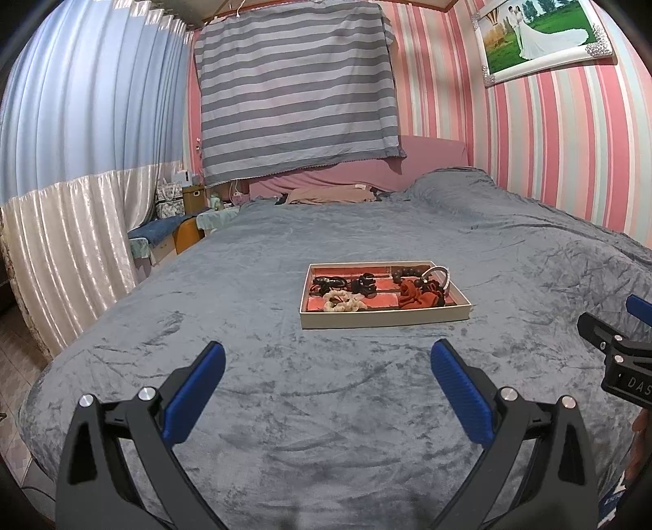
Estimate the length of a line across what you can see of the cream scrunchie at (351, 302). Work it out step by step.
Actual span ≈ 7.8 cm
Edge pixels: (324, 301), (361, 301)
Span in pixels = 361 - 324 = 37 px
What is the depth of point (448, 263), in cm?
70.1
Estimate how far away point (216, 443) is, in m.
0.225
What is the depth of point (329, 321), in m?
0.441
